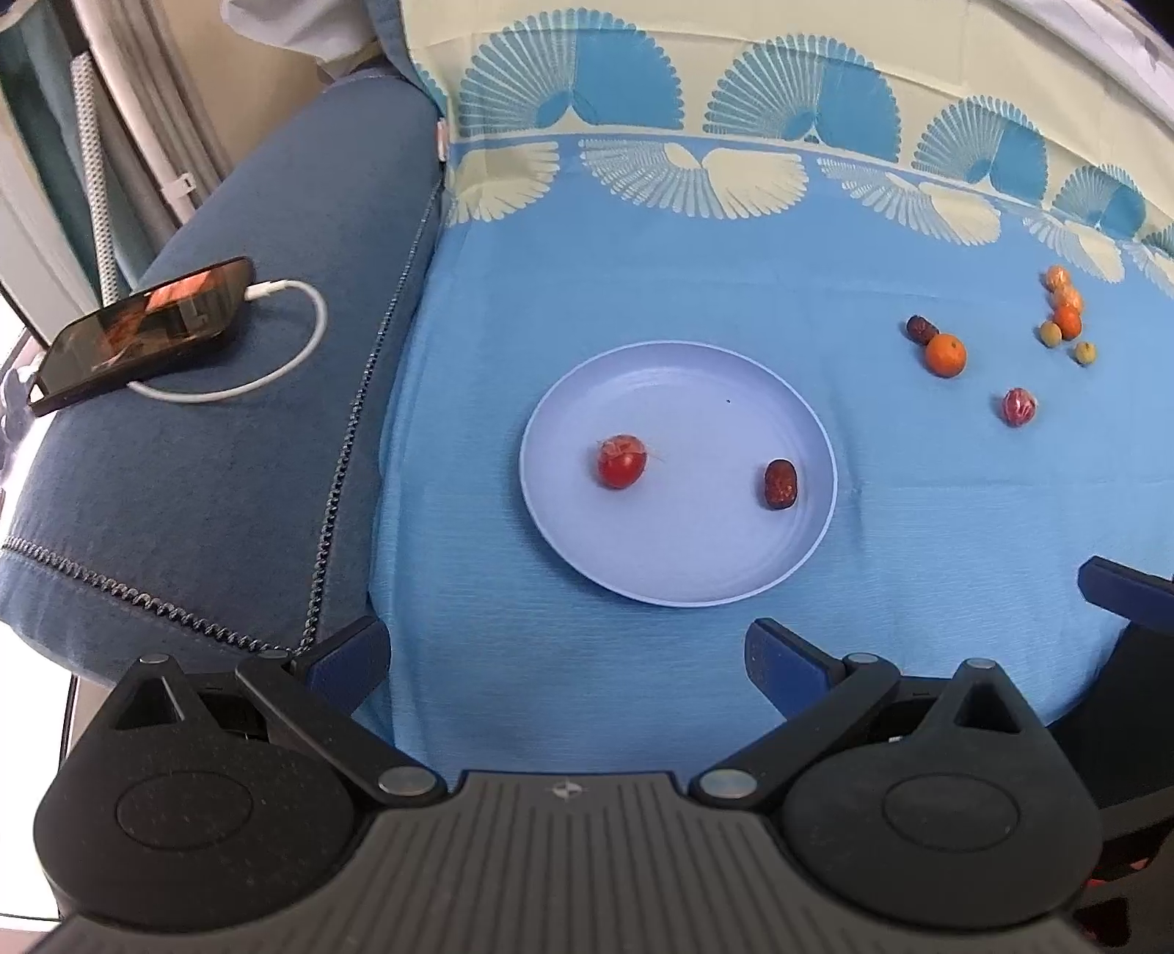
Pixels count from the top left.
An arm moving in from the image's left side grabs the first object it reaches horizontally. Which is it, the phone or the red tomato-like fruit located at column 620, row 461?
the phone
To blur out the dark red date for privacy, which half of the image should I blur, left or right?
right
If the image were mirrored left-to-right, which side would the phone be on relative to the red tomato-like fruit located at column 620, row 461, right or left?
right
